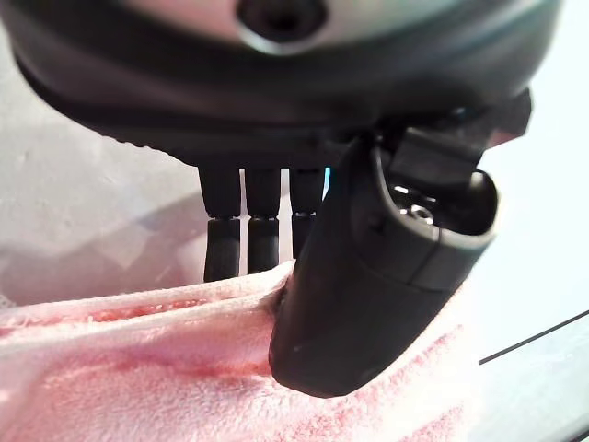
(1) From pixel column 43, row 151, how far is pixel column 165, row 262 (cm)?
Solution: Roughly 9.3 cm
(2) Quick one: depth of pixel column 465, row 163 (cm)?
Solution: Roughly 5.1 cm
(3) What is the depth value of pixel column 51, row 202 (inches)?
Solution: Roughly 6.5 in
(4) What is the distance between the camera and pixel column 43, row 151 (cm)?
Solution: Roughly 15.7 cm
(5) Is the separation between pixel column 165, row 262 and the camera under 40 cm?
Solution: Yes
